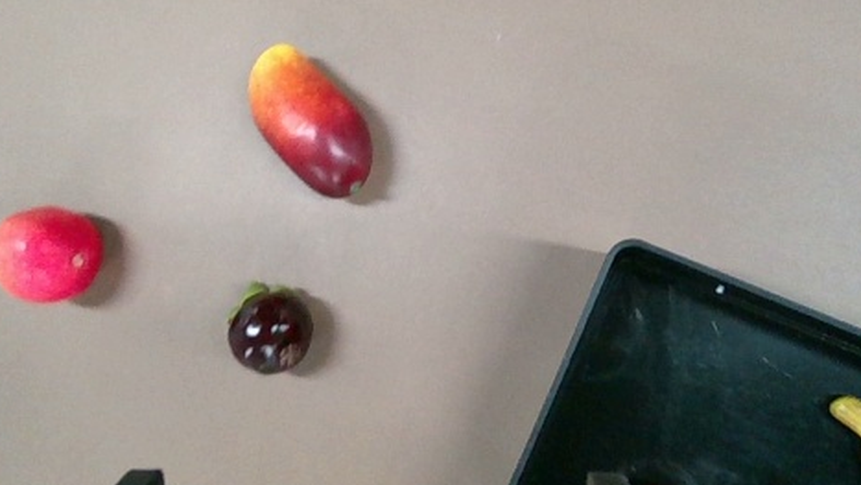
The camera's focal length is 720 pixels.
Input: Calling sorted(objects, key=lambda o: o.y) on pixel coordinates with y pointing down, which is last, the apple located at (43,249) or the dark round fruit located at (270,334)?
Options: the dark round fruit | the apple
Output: the dark round fruit
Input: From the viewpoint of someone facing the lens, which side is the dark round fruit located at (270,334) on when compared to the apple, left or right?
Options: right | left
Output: left
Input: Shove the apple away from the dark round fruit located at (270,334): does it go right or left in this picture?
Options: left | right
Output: left
